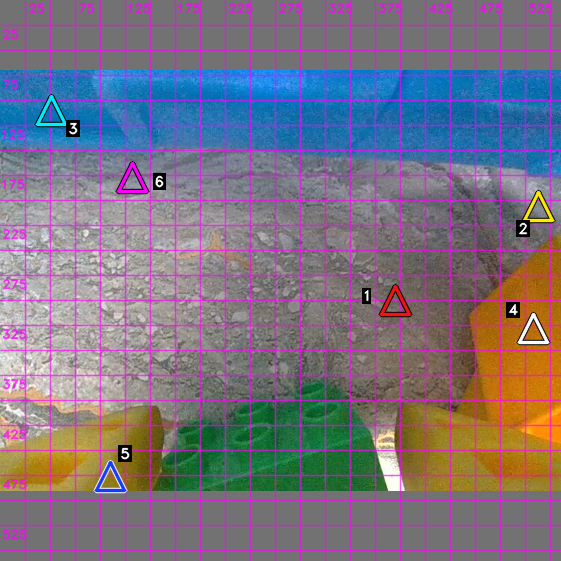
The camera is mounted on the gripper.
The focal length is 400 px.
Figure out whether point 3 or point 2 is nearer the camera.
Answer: point 3
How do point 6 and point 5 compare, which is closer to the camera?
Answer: It's point 5.
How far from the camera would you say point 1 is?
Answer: It's about 0.11 m away.
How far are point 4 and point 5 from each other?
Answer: Approximately 0.09 m.
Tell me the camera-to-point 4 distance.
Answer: It's roughly 0.09 m from the lens.
